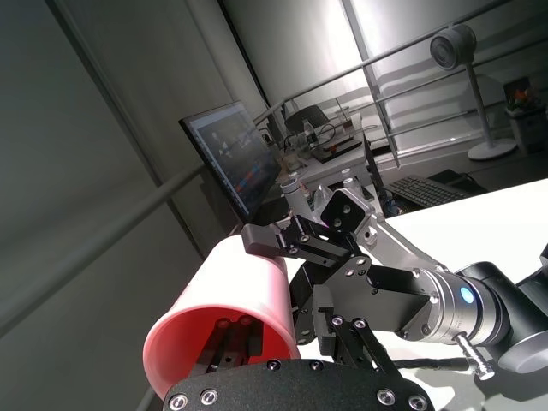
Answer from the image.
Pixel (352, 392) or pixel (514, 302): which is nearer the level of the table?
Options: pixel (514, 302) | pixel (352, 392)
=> pixel (514, 302)
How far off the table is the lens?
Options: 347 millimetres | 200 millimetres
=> 347 millimetres
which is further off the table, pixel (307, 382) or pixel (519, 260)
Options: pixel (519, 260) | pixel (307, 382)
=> pixel (307, 382)
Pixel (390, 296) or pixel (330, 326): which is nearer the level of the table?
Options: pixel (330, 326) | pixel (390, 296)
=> pixel (390, 296)
